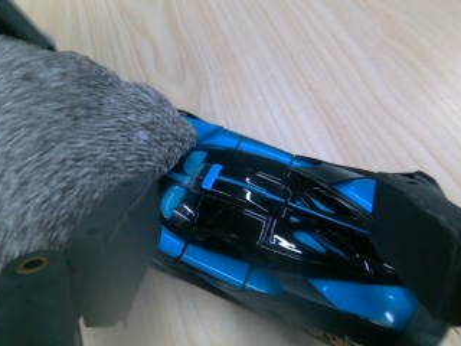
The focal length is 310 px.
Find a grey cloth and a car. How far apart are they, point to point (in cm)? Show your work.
Grey cloth: pixel (85, 129), depth ≈ 11.6 cm
Car: pixel (267, 208), depth ≈ 11.3 cm
Gap across the image ≈ 7.3 cm
Depth gap = 11.6 - 11.3 = 0.3 cm
Straight-line distance = sqrt(gap across the image^2 + depth gap^2) = sqrt(7.3^2 + 0.3^2) = 7.3 cm
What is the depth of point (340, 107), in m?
0.187
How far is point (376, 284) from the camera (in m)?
0.105
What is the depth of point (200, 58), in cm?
21.1
